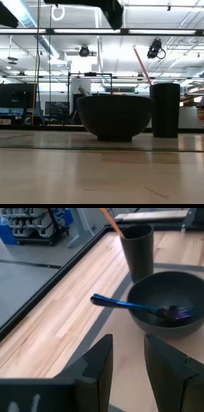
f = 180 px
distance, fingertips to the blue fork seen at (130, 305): 22 cm.
